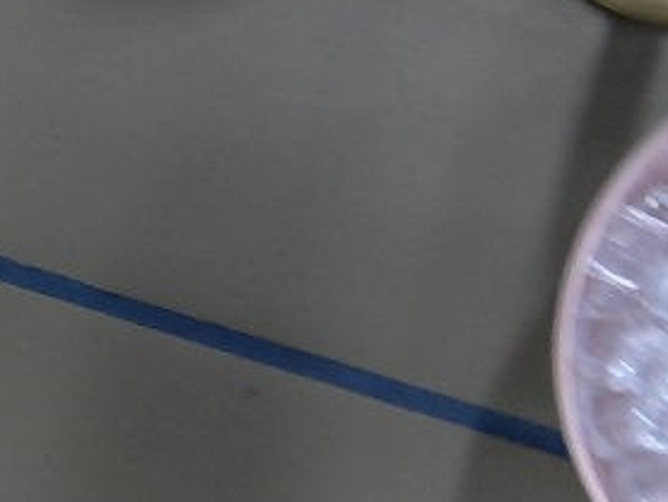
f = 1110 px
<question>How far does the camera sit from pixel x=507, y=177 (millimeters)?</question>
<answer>Pixel x=507, y=177 sits about 467 mm away.</answer>
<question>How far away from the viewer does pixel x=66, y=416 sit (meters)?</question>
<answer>It's 0.447 m away.</answer>
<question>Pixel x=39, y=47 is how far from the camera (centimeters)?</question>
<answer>The camera is 47.1 cm from pixel x=39, y=47.</answer>
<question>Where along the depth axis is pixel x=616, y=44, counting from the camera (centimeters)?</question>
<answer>It's about 47.6 cm away.</answer>
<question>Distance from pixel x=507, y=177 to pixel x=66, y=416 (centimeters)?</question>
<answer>That's roughly 20.5 cm.</answer>
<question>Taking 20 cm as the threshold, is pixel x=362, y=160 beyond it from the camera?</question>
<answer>Yes.</answer>
